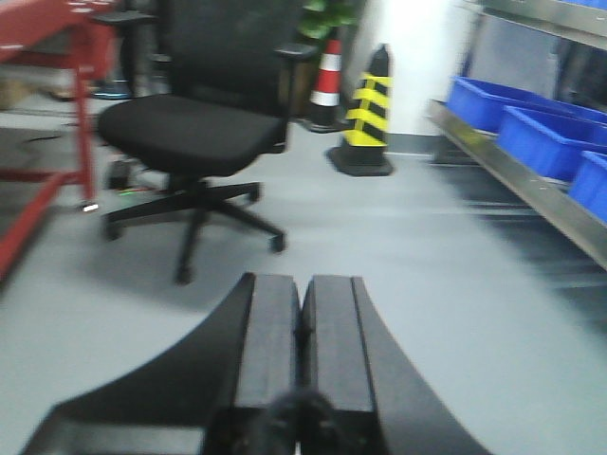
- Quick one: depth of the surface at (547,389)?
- Roughly 129.3 centimeters
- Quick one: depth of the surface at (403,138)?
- Roughly 267.7 centimeters
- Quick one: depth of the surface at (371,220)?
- Roughly 200.1 centimeters
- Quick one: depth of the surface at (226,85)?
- Roughly 165.9 centimeters
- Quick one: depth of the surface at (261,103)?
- Roughly 162.7 centimeters
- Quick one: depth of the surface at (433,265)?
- Roughly 174.7 centimeters
